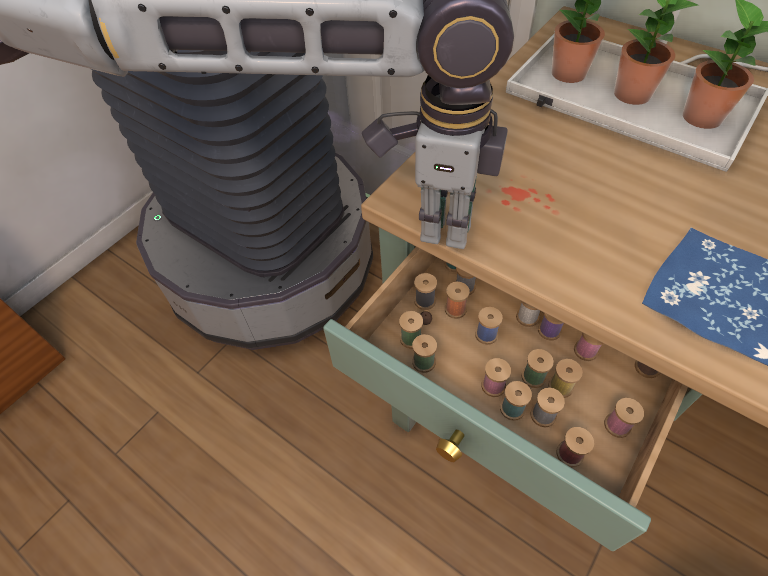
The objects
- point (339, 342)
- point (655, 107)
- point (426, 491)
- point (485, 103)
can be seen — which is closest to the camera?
point (485, 103)

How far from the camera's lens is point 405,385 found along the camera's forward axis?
1.921 feet

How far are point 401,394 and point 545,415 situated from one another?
165mm

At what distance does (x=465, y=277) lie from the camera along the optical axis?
2.318ft

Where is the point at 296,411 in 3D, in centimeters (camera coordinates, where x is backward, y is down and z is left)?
(-131.8, 30.5, 21.6)

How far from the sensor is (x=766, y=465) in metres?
1.197

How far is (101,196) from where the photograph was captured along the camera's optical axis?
1568 millimetres

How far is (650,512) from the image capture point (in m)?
1.149

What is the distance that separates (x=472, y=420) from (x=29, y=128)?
134.5 cm

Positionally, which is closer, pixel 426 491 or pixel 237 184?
pixel 237 184

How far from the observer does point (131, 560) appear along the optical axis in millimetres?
1135

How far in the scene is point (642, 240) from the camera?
24.69 inches

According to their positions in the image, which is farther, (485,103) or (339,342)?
(339,342)

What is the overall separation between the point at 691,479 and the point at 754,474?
0.141 m

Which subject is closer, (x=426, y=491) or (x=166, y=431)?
(x=426, y=491)

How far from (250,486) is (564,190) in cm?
95.2

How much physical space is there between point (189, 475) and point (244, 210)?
0.635 m

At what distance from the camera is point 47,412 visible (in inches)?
52.90

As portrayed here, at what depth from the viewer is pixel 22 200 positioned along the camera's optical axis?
4.543ft

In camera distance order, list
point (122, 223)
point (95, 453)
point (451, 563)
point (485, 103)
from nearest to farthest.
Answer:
1. point (485, 103)
2. point (451, 563)
3. point (95, 453)
4. point (122, 223)

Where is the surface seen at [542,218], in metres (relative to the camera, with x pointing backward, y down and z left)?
(-0.654, -0.085, -0.194)

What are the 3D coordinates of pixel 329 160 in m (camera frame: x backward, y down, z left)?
(-1.179, -0.282, 0.120)

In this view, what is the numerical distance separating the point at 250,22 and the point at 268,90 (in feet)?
1.823
